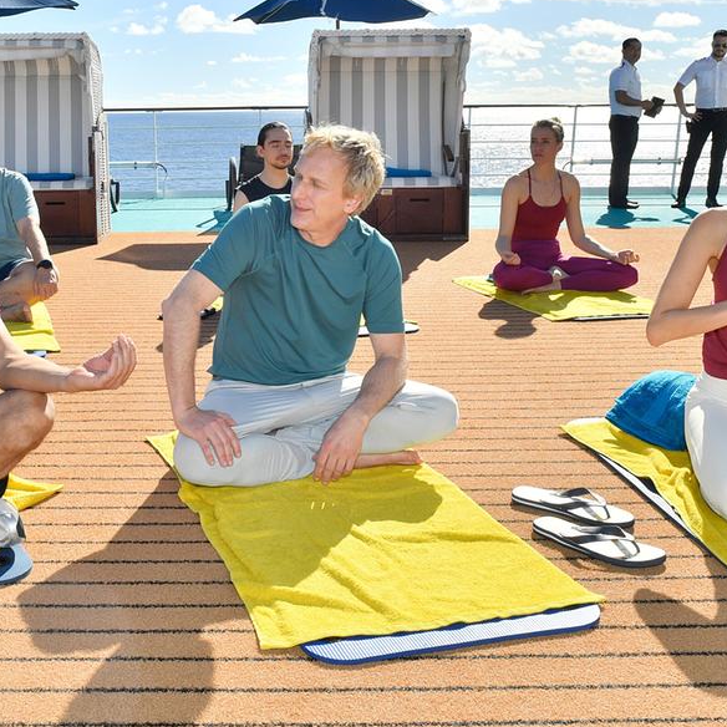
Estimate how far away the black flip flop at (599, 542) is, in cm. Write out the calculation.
Edge pixels: (531, 523), (666, 560)
Physical size: about 34.6 cm
Apparent size = sqrt((666 - 531)^2 + (560 - 523)^2) = 140 px
Focal length: about 1170 px
Distance from the camera = focal length * physical size / apparent size = 1170 * 34.6 / 140 = 289.2 cm
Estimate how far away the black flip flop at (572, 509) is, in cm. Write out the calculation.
Edge pixels: (511, 490), (635, 517)
Physical size: about 34.1 cm
Apparent size = sqrt((635 - 511)^2 + (517 - 490)^2) = 127 px
Distance from the camera = focal length * physical size / apparent size = 1170 * 34.1 / 127 = 314.1 cm
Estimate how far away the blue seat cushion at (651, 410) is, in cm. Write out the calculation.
Edge pixels: (605, 414), (685, 414)
Physical size: about 25.9 cm
Apparent size = 685 - 605 = 80 px
Distance from the camera = focal length * physical size / apparent size = 1170 * 25.9 / 80 = 378.8 cm
